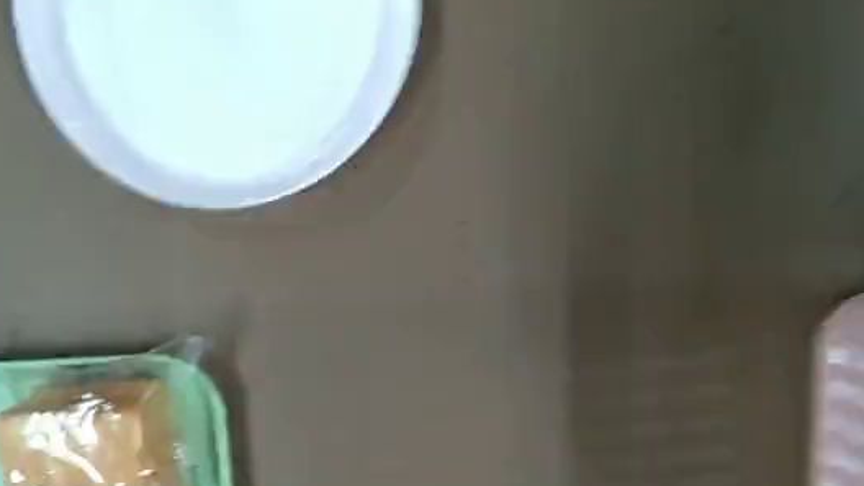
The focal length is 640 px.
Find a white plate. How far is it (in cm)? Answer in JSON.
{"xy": [215, 67], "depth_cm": 30.3}
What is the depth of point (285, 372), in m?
0.327
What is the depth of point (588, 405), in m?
0.326
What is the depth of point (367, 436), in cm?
33.0
